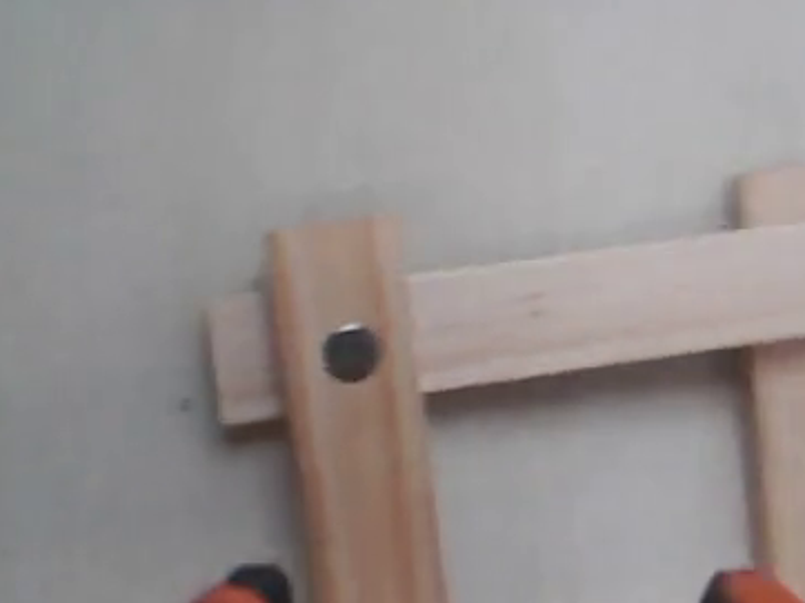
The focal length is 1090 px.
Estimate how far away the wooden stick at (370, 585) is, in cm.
15.2
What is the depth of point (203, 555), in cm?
15.3
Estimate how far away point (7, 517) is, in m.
0.144
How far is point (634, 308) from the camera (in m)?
0.160
